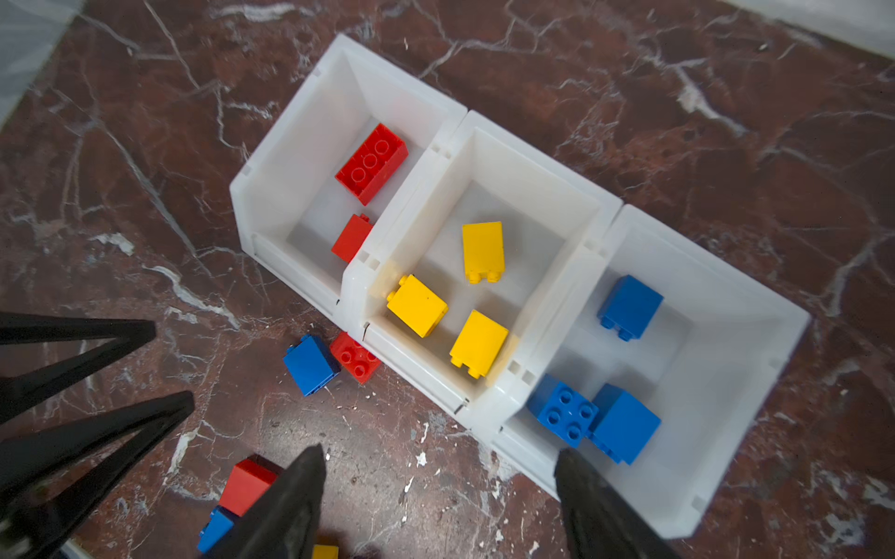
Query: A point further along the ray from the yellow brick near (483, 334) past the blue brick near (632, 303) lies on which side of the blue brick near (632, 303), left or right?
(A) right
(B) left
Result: (A)
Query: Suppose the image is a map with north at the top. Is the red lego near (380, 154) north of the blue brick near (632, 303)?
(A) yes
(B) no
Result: (A)
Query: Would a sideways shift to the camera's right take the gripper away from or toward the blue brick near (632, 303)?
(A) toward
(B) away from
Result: (A)
